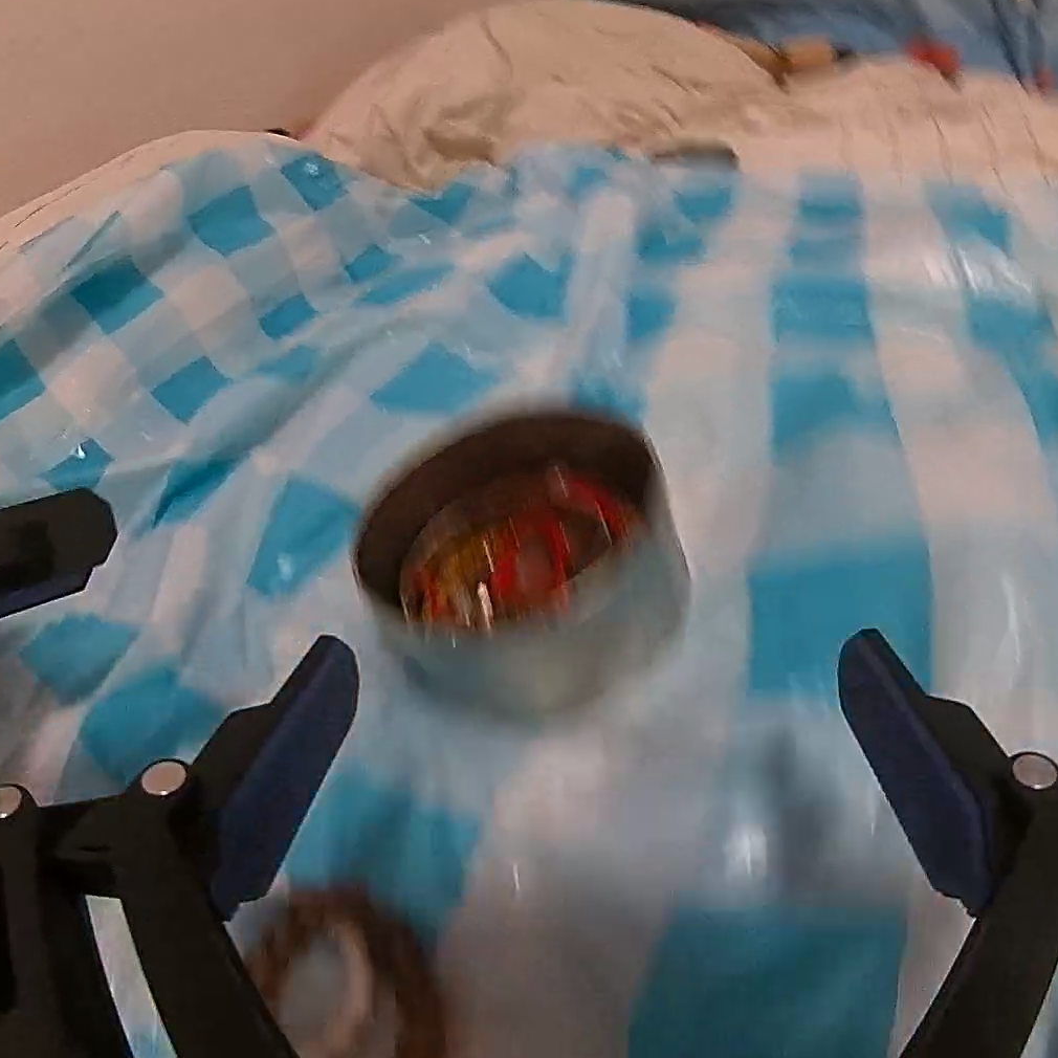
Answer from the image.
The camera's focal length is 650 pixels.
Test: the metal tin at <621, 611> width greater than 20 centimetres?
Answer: No
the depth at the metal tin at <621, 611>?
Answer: 0.17 metres
